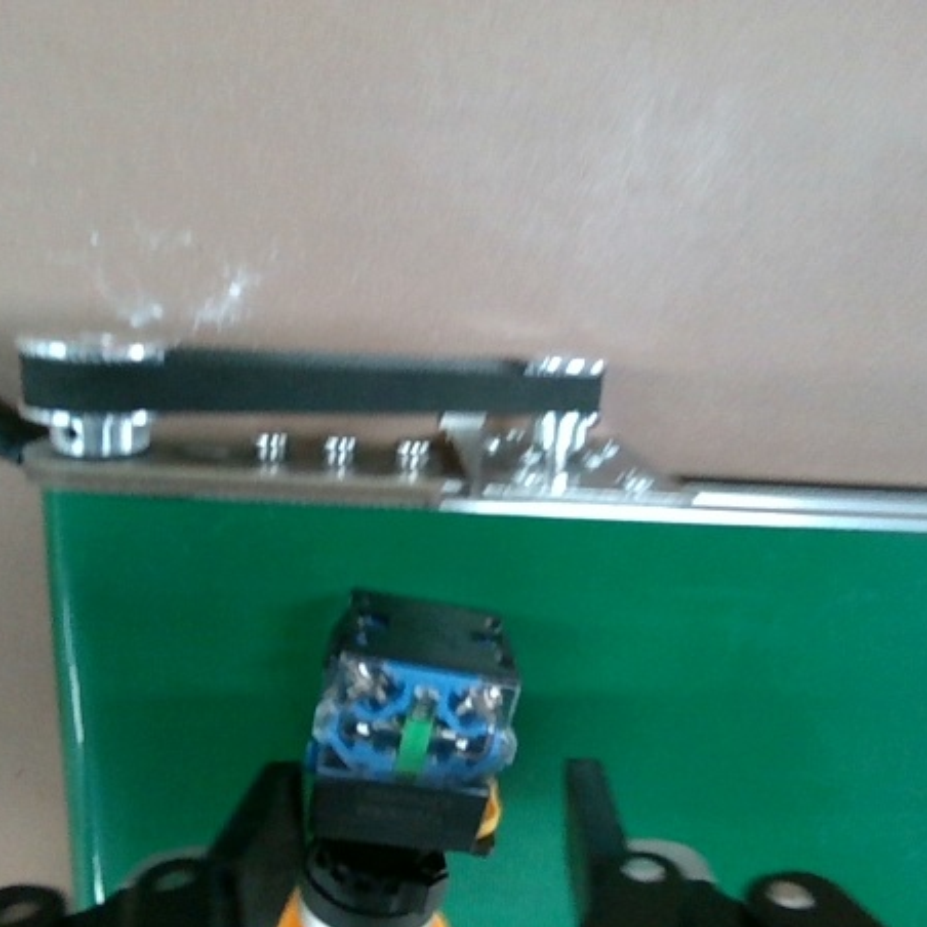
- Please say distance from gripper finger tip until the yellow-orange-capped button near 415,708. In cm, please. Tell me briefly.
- approx 4.4 centimetres
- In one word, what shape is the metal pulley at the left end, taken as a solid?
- Cylinder
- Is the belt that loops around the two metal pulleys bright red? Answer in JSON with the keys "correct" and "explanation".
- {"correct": false, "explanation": "The belt around the two metal pulleys is black, not bright red."}
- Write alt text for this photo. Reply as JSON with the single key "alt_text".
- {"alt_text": "A small electrical part with screw terminals between two dark gripper fingers, over a green surface with a metal edge and a belt drive"}
